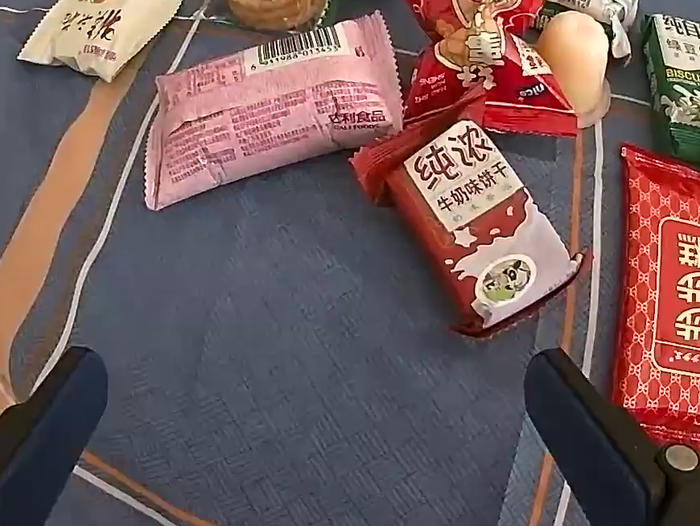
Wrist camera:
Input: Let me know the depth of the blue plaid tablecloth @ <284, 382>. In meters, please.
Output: About 0.167 meters.
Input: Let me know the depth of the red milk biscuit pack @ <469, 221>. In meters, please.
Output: About 0.155 meters.
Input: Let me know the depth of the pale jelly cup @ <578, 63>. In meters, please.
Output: About 0.169 meters.
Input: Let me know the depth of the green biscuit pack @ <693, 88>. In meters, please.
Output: About 0.159 meters.
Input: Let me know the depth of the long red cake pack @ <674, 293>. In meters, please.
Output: About 0.145 meters.
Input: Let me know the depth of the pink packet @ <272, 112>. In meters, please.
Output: About 0.176 meters.
